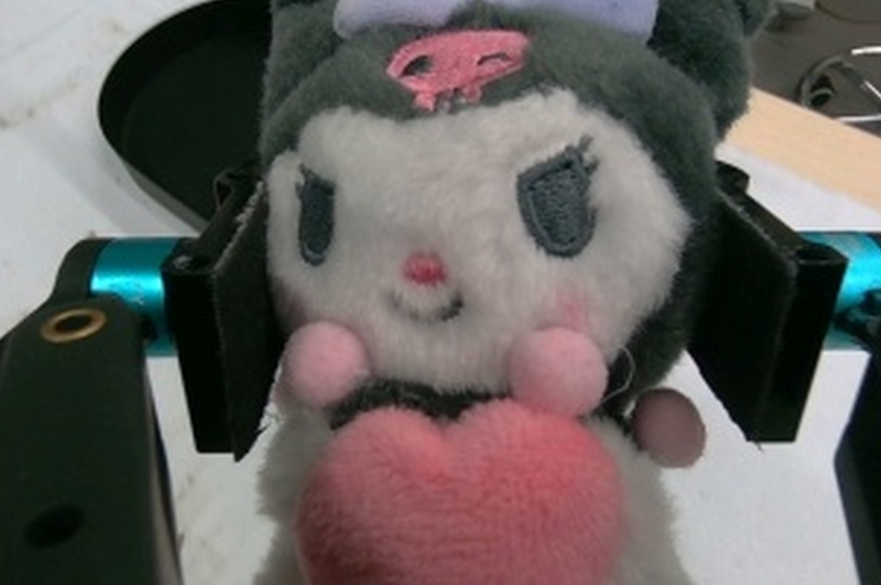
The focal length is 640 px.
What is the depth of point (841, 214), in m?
0.327
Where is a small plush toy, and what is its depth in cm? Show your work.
Position in the image: (504, 109)
Opposite edges: (270, 241), (709, 241)
Span in the image = 709 - 270 = 439 px
Actual span ≈ 6.3 cm
Distance = focal length * actual span / span in the image = 640 * 6.3 / 439 = 9.2 cm
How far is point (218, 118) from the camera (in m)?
0.375
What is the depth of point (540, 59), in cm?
8.8
